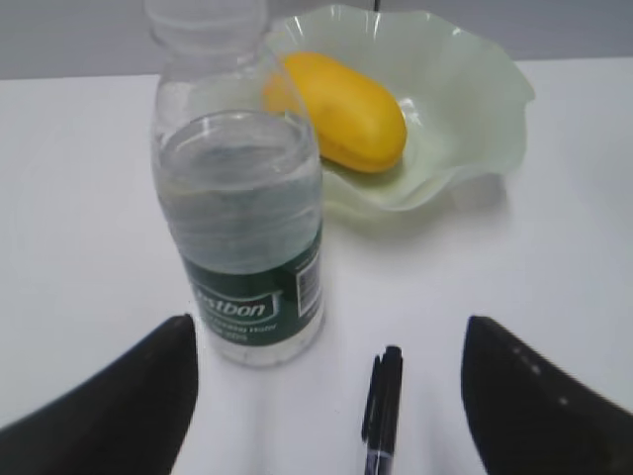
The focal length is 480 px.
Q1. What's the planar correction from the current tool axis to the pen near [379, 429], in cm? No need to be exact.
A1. 2 to the right, 8 down

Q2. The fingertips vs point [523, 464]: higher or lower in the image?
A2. higher

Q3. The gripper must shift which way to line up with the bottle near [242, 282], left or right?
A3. left

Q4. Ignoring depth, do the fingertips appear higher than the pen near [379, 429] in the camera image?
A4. yes

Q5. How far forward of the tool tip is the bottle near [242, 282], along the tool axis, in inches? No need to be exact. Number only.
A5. 2

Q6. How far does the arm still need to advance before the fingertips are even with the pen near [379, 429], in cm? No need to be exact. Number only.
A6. 6

